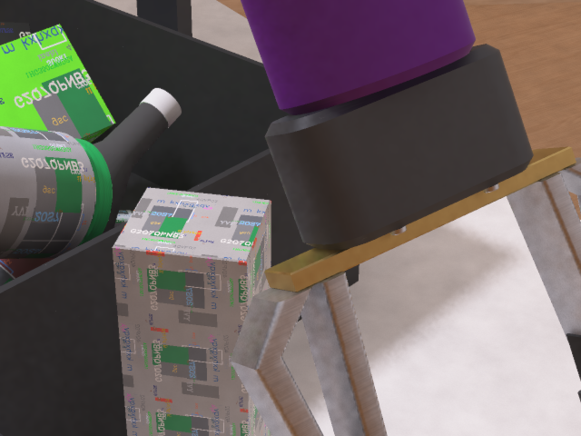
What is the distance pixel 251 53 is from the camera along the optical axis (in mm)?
1412

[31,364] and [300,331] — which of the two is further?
[300,331]

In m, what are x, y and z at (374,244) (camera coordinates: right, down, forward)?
(0.024, 0.008, 0.333)

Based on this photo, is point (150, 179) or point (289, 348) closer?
point (289, 348)

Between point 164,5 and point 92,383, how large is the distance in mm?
562

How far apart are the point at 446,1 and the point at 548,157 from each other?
0.218 feet

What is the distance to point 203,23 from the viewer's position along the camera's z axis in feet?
4.90

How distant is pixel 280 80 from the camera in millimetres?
330

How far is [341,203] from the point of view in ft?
1.06

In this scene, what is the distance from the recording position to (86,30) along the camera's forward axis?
1104 millimetres

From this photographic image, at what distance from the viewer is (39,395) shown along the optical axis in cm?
73.4

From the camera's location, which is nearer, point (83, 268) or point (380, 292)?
point (83, 268)

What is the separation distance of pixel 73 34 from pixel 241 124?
225 millimetres

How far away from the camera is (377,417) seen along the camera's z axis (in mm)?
332

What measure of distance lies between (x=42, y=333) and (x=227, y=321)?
13.8 cm

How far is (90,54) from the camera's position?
1.11m

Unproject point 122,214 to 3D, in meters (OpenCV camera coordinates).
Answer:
(-0.143, -0.003, 0.971)
